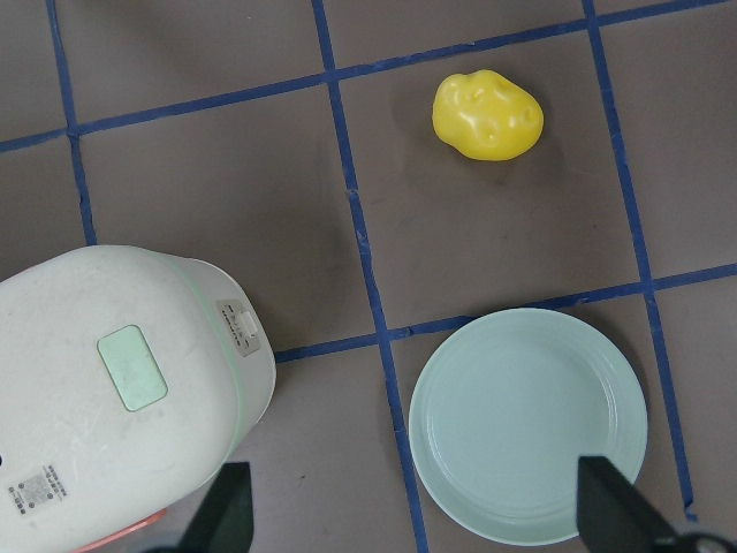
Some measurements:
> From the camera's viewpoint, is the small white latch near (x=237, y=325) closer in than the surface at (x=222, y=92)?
Yes
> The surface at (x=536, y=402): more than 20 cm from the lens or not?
Yes
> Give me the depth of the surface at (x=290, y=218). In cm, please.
Roughly 48.3 cm
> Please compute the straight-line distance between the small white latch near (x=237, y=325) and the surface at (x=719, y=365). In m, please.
Roughly 0.417 m
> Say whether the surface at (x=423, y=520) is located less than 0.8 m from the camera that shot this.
Yes
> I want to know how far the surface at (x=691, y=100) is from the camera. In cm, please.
Roughly 47.6 cm
